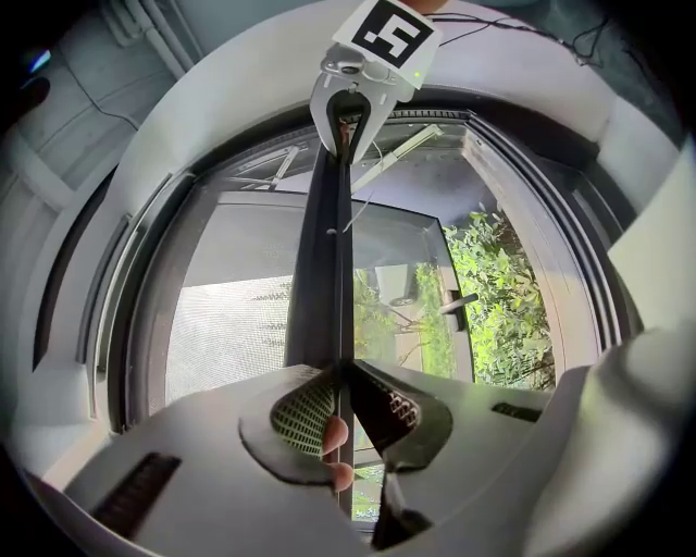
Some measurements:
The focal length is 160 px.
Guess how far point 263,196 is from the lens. about 43.4 centimeters
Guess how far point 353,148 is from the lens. about 18.1 centimeters
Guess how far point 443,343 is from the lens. about 40.3 centimeters
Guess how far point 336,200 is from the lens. about 14.5 centimeters
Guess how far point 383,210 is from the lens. about 50.1 centimeters
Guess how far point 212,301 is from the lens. about 32.8 centimeters
